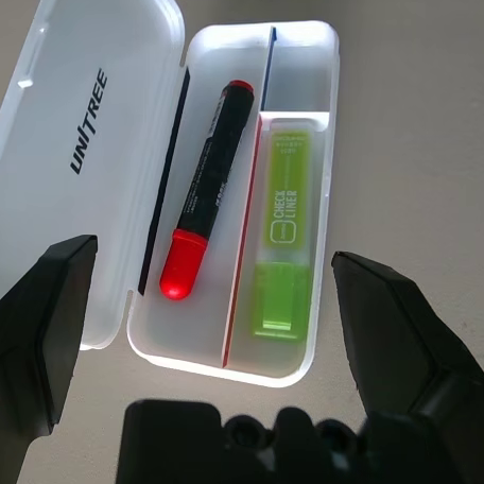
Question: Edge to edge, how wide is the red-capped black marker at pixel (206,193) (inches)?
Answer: ~0.7 inches

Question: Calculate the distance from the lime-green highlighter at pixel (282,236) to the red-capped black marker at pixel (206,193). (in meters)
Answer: ~0.045 meters

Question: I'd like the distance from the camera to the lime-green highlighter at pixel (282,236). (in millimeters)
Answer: ~199 millimeters

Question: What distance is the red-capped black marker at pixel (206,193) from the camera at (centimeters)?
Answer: ~21.6 centimeters

